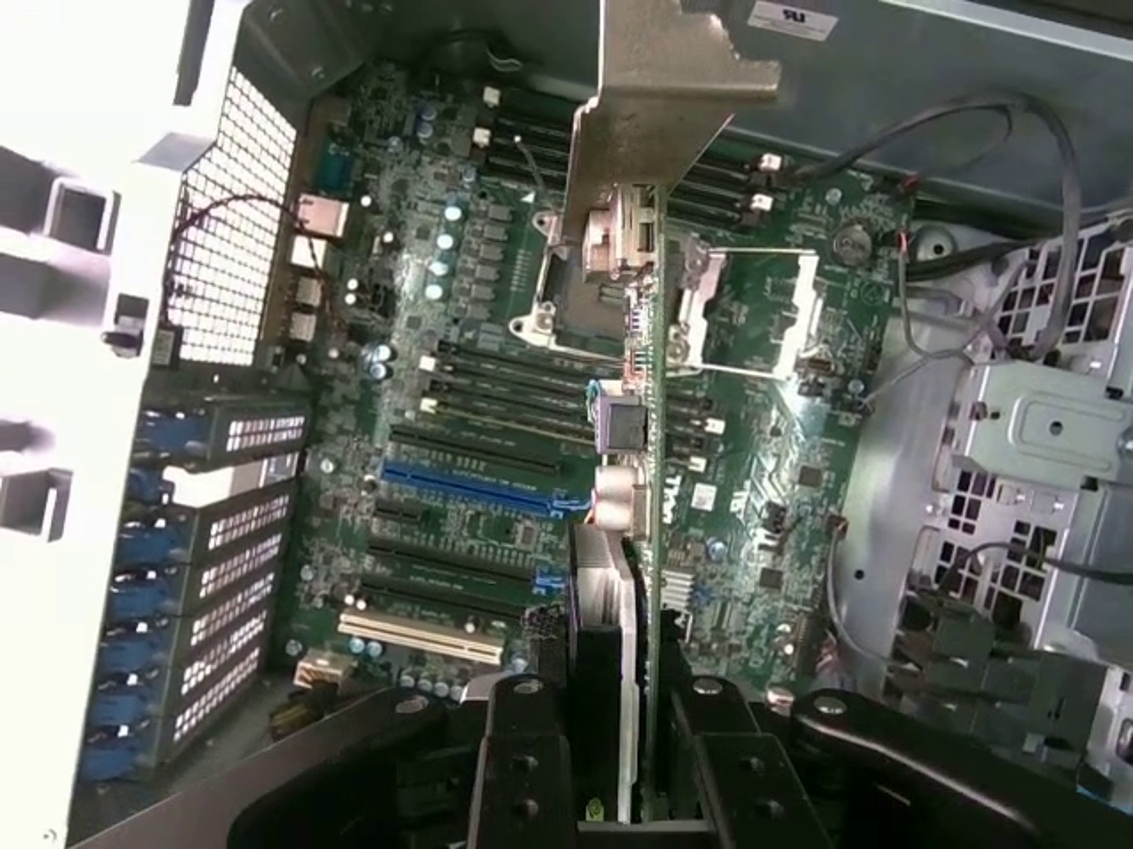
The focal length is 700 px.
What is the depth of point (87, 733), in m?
0.228
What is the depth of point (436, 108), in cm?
35.8
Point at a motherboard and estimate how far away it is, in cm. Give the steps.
Position in the image: (454, 349)
Edges: (288, 364), (853, 462)
Span in pixels = √((853 - 288)² + (462 - 364)²) = 573 px
True span ≈ 30.2 cm
Distance from the camera = focal length × true span / span in pixels = 700 × 30.2 / 573 = 36.9 cm
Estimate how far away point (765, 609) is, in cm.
37.7
